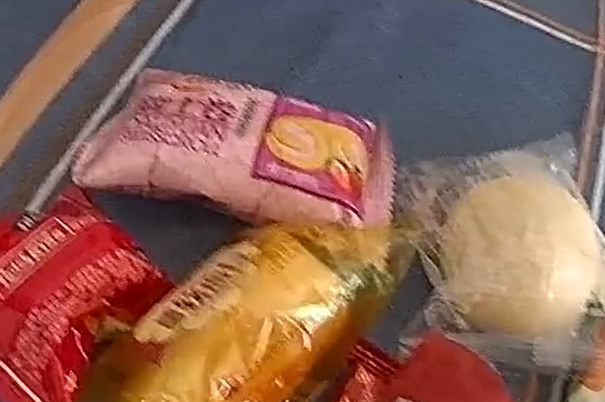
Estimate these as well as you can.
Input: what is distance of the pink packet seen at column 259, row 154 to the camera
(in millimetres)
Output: 212 mm
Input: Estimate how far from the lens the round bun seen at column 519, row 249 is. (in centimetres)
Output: 20.0 cm
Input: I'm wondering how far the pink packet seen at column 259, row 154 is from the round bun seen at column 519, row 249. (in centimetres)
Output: 8.6 cm
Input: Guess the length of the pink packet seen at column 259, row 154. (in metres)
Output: 0.100 m
